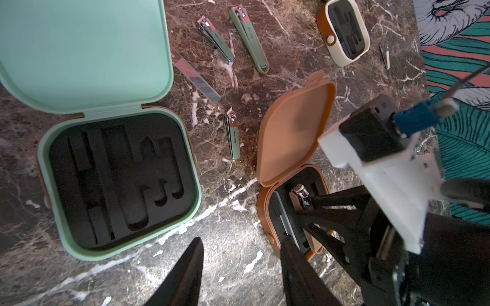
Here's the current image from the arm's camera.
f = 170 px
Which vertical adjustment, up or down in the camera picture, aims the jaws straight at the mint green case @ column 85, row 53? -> up
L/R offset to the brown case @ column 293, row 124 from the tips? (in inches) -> right 2.1 in
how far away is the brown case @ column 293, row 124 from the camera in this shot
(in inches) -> 6.9 in
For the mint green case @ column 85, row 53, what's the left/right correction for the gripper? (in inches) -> left 4.4 in
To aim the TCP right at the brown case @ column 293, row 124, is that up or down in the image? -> up
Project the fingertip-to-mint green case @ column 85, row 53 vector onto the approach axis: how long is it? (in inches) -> 3.1 in
